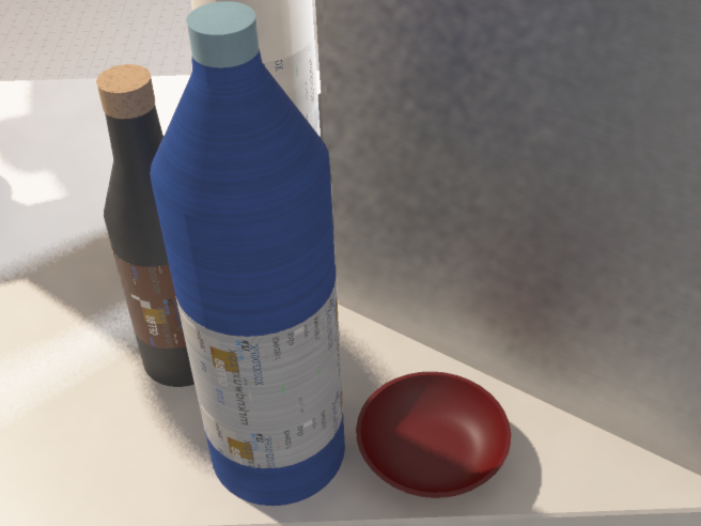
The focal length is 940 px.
The distance from the camera to the bowl at (433, 434) is sixty-two centimetres.
From the lens, the bottle at (252, 265) is about forty-five centimetres away.
The depth of pixel (160, 1) is two hundred eighty-four centimetres.
Comparing pixel (29, 515) and pixel (578, 29), the more distant object is pixel (29, 515).
The z-distance from the camera to pixel (489, 222) is fifty-seven centimetres.
Of pixel (450, 99) and pixel (175, 73), the more distant from the viewpoint is pixel (175, 73).
